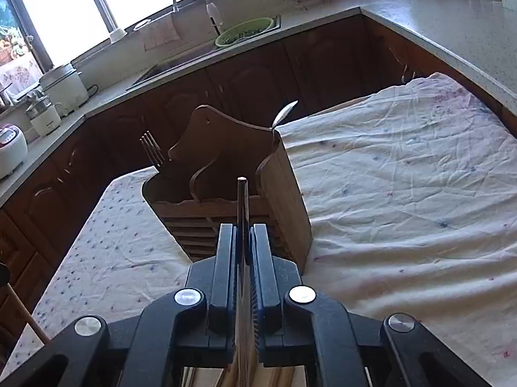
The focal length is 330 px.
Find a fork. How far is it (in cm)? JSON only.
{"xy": [152, 152], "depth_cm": 36.3}
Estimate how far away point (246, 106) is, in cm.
145.0
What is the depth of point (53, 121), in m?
1.568
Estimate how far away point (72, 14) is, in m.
2.020
